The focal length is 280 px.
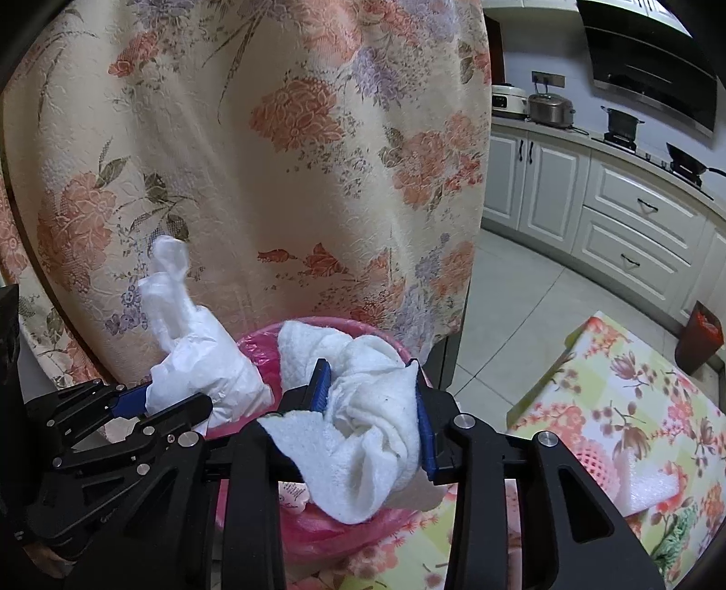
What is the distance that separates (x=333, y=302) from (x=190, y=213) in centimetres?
19.3

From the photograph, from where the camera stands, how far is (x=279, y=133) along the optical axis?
0.210 metres

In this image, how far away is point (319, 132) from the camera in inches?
8.34

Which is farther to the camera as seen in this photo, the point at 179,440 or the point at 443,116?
the point at 443,116

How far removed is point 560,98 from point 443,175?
59.86 inches

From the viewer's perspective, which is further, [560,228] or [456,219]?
[560,228]

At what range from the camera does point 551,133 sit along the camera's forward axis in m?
1.037

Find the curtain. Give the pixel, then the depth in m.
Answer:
[272, 136], 0.212 m

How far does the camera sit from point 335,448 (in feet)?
0.256

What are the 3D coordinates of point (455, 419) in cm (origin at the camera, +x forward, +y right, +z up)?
(7.7, 2.8, -3.7)

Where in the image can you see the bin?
(327, 527)

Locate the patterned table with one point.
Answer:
[635, 409]

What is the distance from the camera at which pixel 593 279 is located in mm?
1230

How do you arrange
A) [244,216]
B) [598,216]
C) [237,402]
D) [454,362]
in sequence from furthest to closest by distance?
[598,216]
[454,362]
[244,216]
[237,402]

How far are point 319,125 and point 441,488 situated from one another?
0.270 meters

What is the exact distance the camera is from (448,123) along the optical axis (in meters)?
0.331

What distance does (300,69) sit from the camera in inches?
6.77

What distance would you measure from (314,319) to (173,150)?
22.7 centimetres

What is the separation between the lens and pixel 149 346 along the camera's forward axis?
204 millimetres

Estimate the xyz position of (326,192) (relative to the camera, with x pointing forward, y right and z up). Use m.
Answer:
(0.249, -0.035, 0.101)
